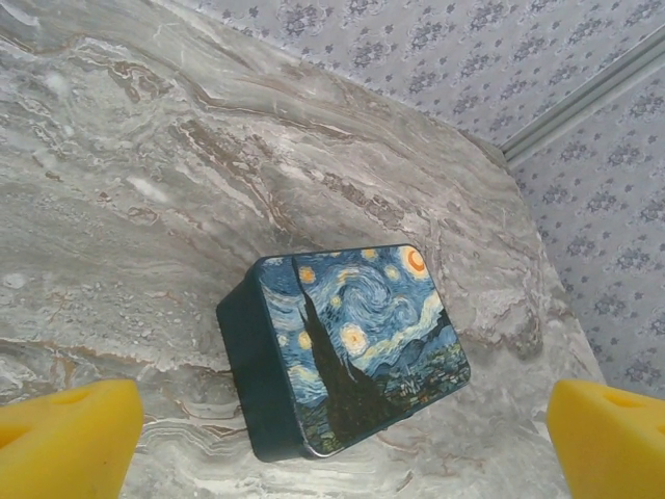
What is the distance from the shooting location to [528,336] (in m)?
0.570

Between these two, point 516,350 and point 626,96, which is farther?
point 626,96

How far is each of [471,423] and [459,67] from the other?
52.1cm

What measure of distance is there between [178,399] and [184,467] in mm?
42

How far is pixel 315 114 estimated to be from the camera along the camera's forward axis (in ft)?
1.661

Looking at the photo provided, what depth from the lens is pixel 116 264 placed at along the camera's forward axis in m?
0.286

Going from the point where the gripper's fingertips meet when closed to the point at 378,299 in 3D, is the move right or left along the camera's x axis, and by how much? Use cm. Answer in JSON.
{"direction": "right", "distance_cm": 3.5}

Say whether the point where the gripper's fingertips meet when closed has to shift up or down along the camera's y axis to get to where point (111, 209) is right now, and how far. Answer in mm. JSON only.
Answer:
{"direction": "up", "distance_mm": 64}

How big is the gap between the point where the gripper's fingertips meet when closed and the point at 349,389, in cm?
17.8

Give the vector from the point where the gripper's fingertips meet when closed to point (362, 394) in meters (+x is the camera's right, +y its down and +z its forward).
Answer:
(0.019, 0.060, 0.173)

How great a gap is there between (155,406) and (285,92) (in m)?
0.375

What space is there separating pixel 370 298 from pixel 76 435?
9.75 inches

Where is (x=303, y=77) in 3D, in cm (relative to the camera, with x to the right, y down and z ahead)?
(-3.4, -22.4, 52.9)

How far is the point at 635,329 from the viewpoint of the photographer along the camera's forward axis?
2.107 feet

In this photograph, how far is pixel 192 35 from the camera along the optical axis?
43.8 centimetres

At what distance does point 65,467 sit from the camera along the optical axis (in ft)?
0.231

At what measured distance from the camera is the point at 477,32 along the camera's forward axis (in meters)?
0.590

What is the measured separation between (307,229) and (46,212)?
0.714ft

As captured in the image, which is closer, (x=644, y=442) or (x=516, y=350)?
(x=644, y=442)

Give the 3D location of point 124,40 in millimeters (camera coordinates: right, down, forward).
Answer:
(-194, -197, 379)

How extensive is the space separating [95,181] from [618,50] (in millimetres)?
806

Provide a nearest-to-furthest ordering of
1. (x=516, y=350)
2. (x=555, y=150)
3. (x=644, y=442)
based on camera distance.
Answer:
(x=644, y=442), (x=516, y=350), (x=555, y=150)

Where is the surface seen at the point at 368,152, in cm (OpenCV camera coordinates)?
(5.0, -12.9, 53.9)

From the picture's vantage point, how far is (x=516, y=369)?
0.519 meters

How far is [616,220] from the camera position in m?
0.693

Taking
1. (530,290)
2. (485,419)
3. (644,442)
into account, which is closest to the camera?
(644,442)

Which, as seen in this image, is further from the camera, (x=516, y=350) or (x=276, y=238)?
(x=516, y=350)
